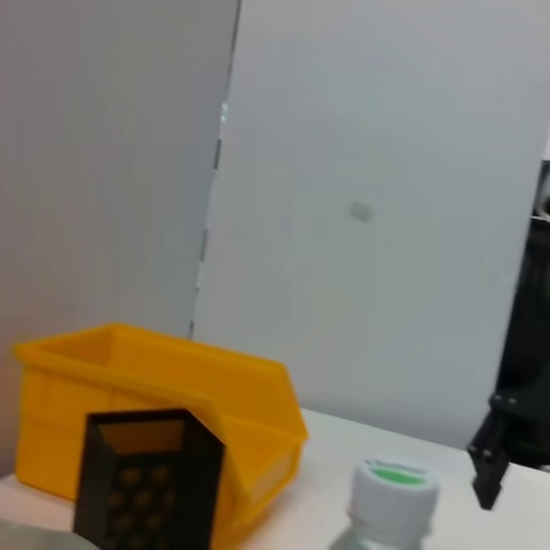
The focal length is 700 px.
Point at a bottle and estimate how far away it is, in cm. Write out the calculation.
Position in the image: (393, 492)
Edge pixels: (351, 499), (429, 524)
Span in pixels = √((429 − 351)² + (524 − 499)²) = 82 px
Actual span ≈ 2.9 cm
Distance = focal length × actual span / span in pixels = 700 × 2.9 / 82 = 24.8 cm
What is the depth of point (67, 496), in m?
0.56
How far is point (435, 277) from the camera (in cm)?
86.2
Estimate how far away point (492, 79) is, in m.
0.82
